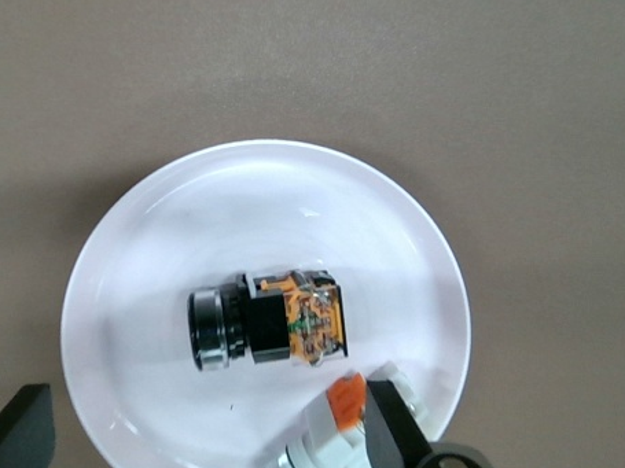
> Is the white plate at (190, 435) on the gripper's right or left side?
Left
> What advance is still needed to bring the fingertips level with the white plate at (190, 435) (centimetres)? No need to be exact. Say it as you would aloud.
Nine centimetres
